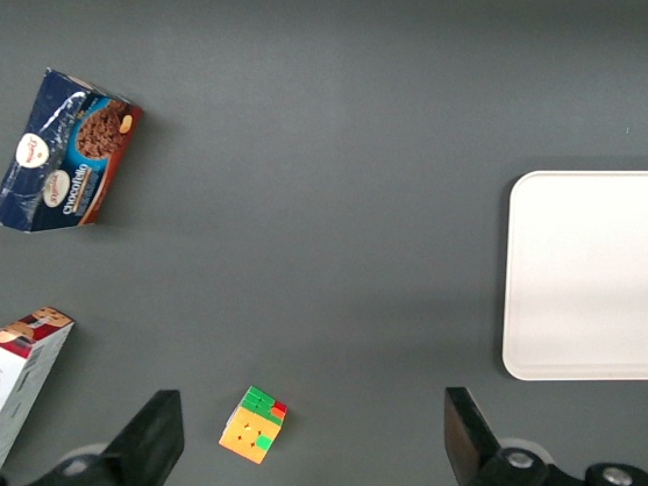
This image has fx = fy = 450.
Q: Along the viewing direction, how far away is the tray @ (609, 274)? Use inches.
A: Measured from the camera, the tray @ (609, 274) is 21.8 in away.
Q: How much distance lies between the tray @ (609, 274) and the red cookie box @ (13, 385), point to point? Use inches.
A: The distance of the tray @ (609, 274) from the red cookie box @ (13, 385) is about 28.3 in.
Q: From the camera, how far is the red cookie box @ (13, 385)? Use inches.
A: From the lens, the red cookie box @ (13, 385) is about 20.3 in away.
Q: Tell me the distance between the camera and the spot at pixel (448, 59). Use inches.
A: The distance from the camera to the spot at pixel (448, 59) comes out to 20.9 in.
